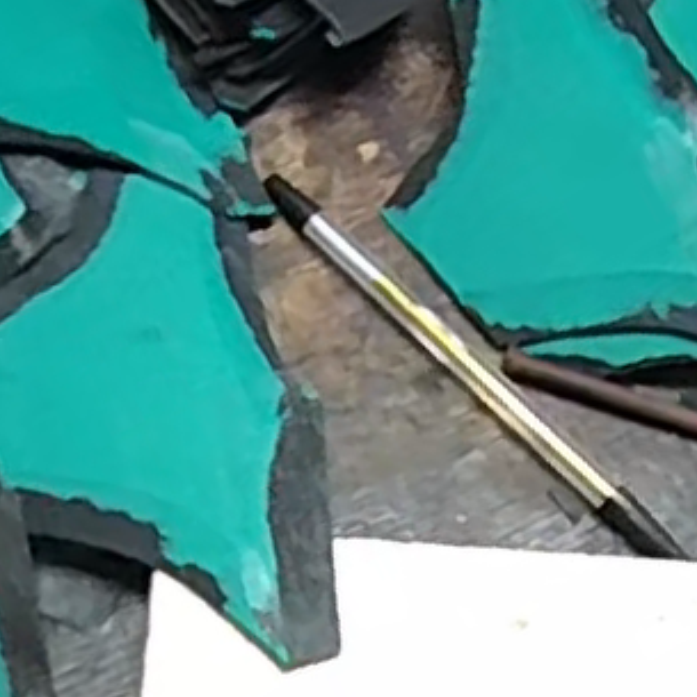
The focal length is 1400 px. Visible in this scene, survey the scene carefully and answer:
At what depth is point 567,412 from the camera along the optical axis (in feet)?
1.110

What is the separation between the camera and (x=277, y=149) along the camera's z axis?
1.205ft

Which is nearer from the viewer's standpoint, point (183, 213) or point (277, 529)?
point (277, 529)

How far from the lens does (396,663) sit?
28.8 centimetres

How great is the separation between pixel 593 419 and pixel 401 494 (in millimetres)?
51

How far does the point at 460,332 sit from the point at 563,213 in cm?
4.0

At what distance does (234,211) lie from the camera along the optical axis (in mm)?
349

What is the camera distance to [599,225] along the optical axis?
1.128ft

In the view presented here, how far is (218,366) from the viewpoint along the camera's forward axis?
1.039 ft

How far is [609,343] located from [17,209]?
14.8 centimetres

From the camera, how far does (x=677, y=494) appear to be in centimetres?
33.4

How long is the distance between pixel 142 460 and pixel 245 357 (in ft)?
0.113

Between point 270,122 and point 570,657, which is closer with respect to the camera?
point 570,657

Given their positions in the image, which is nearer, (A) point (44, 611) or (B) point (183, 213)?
(A) point (44, 611)

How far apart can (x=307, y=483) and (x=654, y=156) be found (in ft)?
0.396

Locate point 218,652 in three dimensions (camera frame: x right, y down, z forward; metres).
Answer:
(-0.026, 0.062, 0.286)

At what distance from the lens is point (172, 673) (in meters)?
0.284

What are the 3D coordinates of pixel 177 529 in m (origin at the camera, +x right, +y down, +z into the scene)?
(-0.036, 0.038, 0.295)

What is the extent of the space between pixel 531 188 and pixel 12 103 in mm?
131

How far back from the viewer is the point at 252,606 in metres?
0.287

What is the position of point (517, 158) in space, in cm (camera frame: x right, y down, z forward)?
(4.3, -4.8, 35.3)
